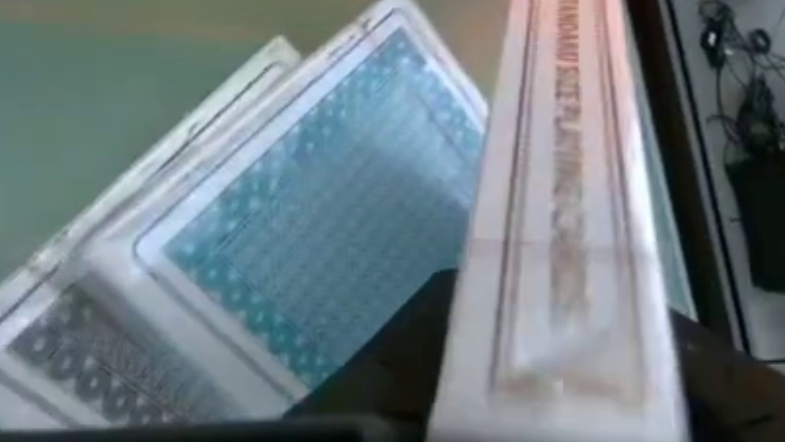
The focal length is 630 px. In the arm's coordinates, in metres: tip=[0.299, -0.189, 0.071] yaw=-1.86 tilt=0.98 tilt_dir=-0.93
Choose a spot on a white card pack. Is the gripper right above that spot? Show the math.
White card pack: at (558, 226)
Where the gripper would land: (335, 337)
Error right in the image ≈ -0.024 m (measured in the arm's xy plane; from this camera angle, the point appears right of the landing spot)
Error up in the image ≈ 0.001 m
Image right, in the arm's axes = (cos(yaw), sin(yaw)) = (cos(-1.86), sin(-1.86)) = (-0.285, -0.958)
Image up, in the arm's axes = (-sin(yaw), cos(yaw)) = (0.958, -0.285)
Move = error right × image right + error up × image up = -0.024 × (-0.285, -0.958) + 0.001 × (0.958, -0.285) = (0.008, 0.023) m
Goal = tip + move = (0.299, -0.189) + (0.008, 0.023) = (0.307, -0.166) m
Distance to move = √(0.008² + 0.023²) = 0.024 m
Lined up (within 0.02 m)? 0.024 ≥ 0.02, so no
